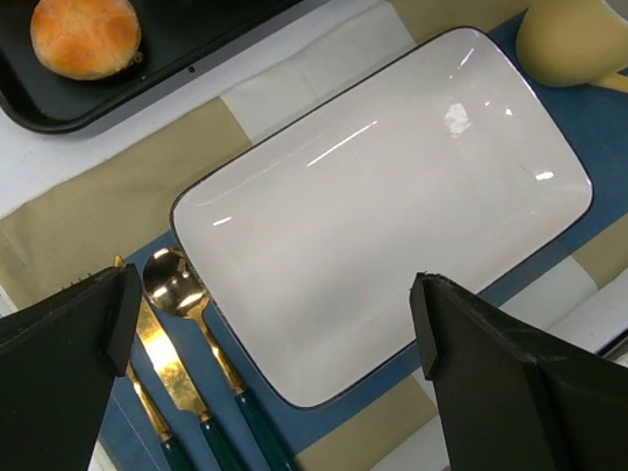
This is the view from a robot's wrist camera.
[request] Let me know the depth of the spot at x=380, y=86.
[reply] It's roughly 349 mm from the lens.
[request] distance from camera to the spot at x=452, y=301?
[reply] Close to 123 mm.
[request] What's the as-the-crow-flies distance from the spot at x=34, y=345 to the spot at x=314, y=358?
[reply] I get 242 mm.
[request] Distance of the spot at x=149, y=208 from the lens?
[reply] Estimated at 337 mm.
[request] When you look at this photo, can you tell me which of the two, the spot at x=282, y=238 or the spot at x=34, y=345, is positioned farther away from the camera that took it?
[reply] The more distant is the spot at x=282, y=238.
[request] Compute the depth of the spot at x=314, y=358 in camera coordinates.
[reply] Approximately 324 mm.
[request] I want to know how far the spot at x=143, y=189 is from the camera.
[reply] It's 337 mm away.
[request] What's the length of the vector from the spot at x=452, y=301 to the spot at x=282, y=238?
[reply] About 217 mm apart.
